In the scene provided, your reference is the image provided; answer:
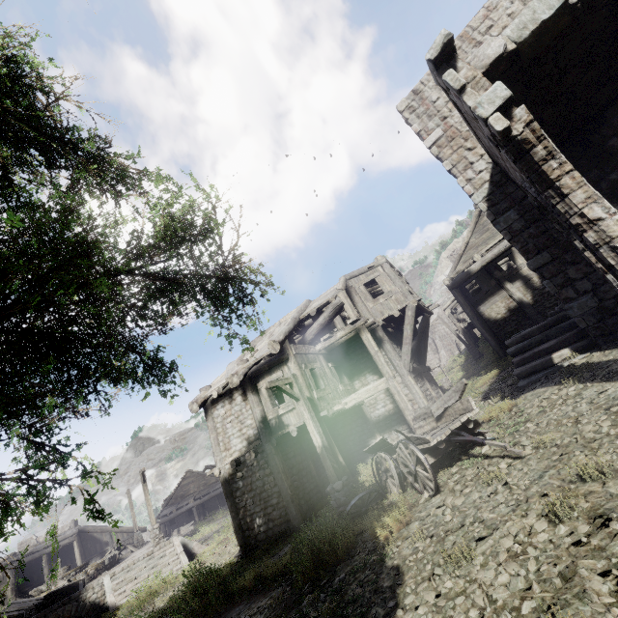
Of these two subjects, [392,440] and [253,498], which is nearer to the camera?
[253,498]

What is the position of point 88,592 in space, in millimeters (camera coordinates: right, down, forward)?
(-11849, 15220, 16594)

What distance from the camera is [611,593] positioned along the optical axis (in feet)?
8.33

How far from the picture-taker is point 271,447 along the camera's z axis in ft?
38.7

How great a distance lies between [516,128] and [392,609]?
7267 millimetres

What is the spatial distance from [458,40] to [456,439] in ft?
43.2

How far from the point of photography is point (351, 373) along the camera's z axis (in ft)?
51.9

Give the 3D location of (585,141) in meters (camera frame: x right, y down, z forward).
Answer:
(7.83, -4.74, 8.75)

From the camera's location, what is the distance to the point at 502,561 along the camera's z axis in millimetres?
3562

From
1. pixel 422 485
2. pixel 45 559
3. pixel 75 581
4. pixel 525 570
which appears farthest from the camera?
pixel 45 559

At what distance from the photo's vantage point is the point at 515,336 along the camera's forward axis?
11.8 m

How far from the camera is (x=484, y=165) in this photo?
1045cm

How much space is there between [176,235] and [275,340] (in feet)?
27.2

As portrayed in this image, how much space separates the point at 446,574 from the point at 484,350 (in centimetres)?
2679

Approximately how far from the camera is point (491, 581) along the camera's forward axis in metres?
3.34

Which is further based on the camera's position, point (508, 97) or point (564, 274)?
point (564, 274)

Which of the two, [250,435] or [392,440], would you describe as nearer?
[250,435]

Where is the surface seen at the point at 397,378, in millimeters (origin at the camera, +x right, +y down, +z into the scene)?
(4171, 3259, 14586)

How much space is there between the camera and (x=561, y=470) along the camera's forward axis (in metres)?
4.51

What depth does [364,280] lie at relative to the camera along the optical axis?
1611 cm

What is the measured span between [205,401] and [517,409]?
11.6m

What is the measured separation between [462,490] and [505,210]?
8.62 meters

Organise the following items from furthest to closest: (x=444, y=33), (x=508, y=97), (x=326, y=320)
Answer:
(x=326, y=320), (x=444, y=33), (x=508, y=97)
